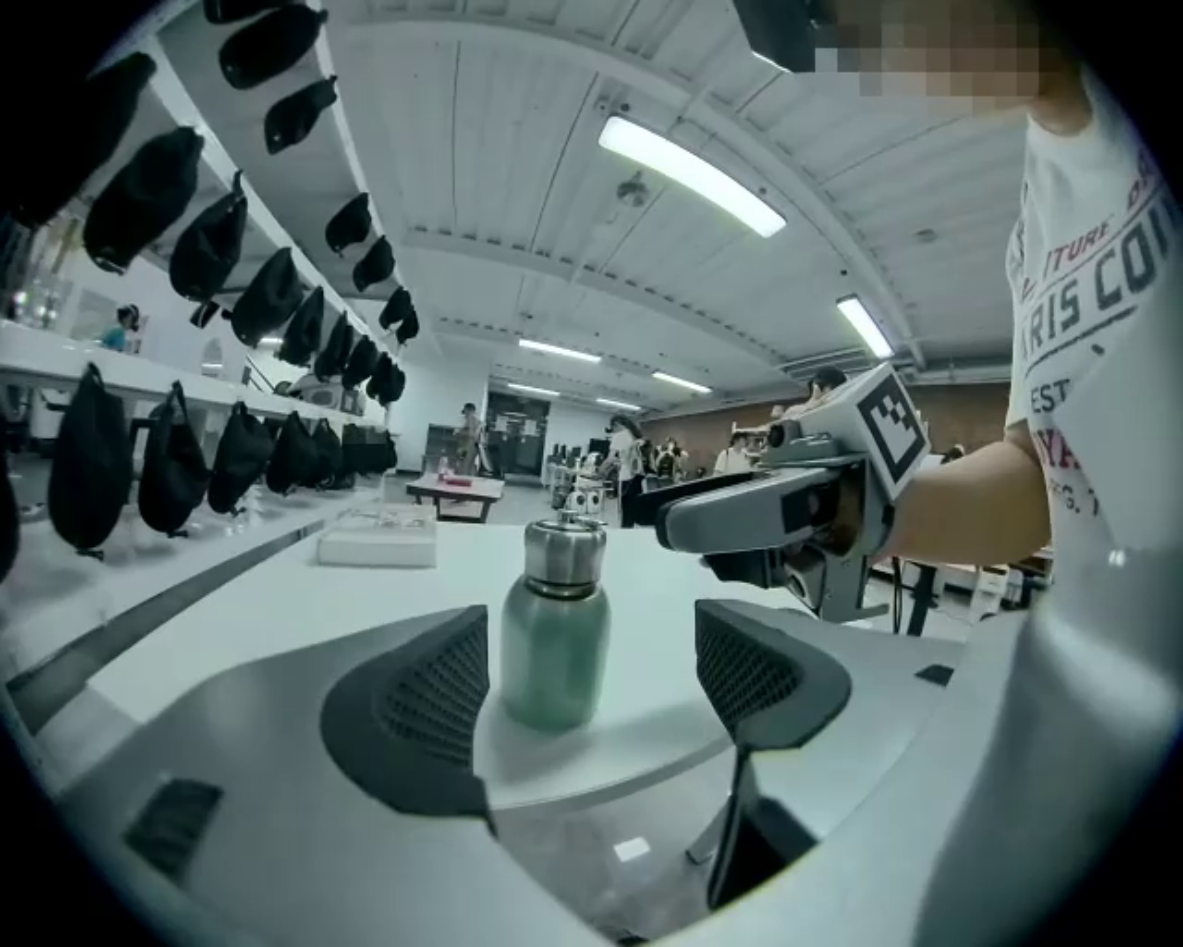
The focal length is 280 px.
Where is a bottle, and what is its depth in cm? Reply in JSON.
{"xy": [557, 616], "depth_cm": 14.3}
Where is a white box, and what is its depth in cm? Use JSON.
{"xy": [379, 533], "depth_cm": 35.9}
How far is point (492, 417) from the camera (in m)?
4.411
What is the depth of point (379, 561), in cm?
32.6
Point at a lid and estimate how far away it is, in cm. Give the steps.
Location: (564, 553)
Edges: (525, 551), (603, 551)
Size in pixels = 603 - 525 = 78 px
Physical size: about 4.4 cm
Depth = focal length * physical size / size in pixels = 280 * 4.4 / 78 = 15.8 cm
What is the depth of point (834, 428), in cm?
13.7
